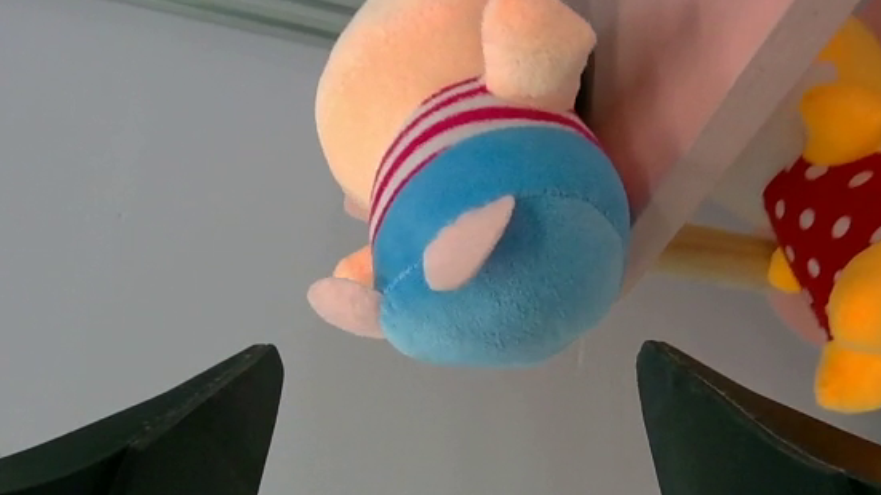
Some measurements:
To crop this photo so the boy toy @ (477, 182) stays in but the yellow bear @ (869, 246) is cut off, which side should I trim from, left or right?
Right
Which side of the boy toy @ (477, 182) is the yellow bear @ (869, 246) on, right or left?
Right
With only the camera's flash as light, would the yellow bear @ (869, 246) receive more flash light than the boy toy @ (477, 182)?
No
